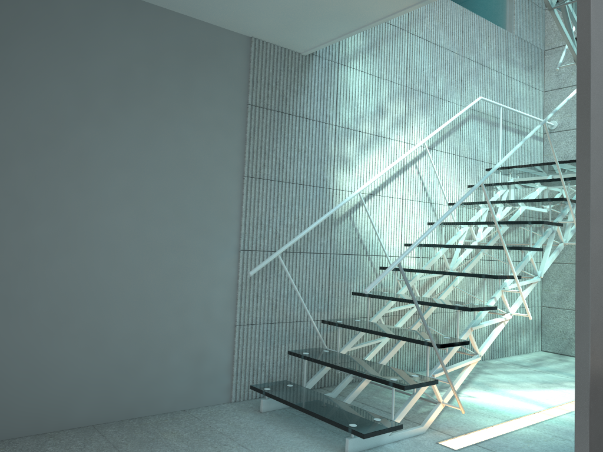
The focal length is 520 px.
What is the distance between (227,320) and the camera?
278 cm

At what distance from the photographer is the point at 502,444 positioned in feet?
7.68

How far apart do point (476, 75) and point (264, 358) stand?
9.42ft

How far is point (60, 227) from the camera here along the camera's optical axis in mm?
2282

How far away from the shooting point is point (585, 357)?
1012mm

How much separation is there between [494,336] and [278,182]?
145 cm

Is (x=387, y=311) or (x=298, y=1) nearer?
(x=298, y=1)

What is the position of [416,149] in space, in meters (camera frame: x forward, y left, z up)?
(3.78, -0.83, 0.42)

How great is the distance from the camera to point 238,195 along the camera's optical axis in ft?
9.34

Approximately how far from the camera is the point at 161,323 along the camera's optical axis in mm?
2553

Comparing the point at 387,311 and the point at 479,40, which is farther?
the point at 479,40

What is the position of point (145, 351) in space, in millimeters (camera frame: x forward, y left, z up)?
(2499, 746, -689)

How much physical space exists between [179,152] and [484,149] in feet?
8.92

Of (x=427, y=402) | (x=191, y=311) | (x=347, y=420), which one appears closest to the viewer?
(x=347, y=420)

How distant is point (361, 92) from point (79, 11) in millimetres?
1775

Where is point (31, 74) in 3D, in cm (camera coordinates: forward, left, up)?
(223, 115, 57)

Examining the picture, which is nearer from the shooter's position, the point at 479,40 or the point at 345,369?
the point at 345,369

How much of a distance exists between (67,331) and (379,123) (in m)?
2.29

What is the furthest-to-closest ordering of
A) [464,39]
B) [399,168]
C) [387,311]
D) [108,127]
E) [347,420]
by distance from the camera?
[464,39] → [399,168] → [387,311] → [108,127] → [347,420]

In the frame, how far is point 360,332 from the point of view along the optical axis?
10.0ft

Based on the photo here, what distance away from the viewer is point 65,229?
2292 millimetres

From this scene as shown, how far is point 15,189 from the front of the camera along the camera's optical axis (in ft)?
7.14

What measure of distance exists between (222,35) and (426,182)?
185 cm
